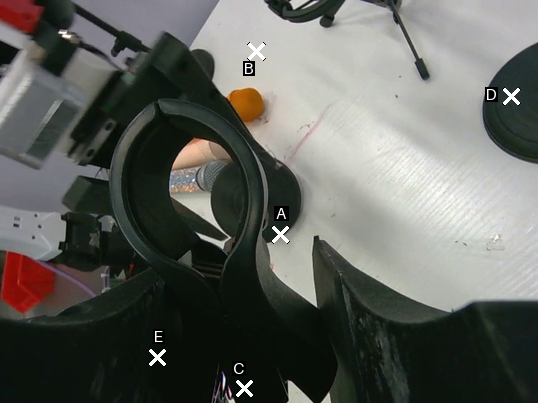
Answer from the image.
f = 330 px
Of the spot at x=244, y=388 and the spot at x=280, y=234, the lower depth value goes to the spot at x=244, y=388.
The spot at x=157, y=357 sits 0.09 metres from the camera.
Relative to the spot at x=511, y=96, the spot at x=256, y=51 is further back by 0.25 metres.
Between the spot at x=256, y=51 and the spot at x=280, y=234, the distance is 0.31 metres.
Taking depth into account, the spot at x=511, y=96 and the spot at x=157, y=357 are 0.34 metres apart.
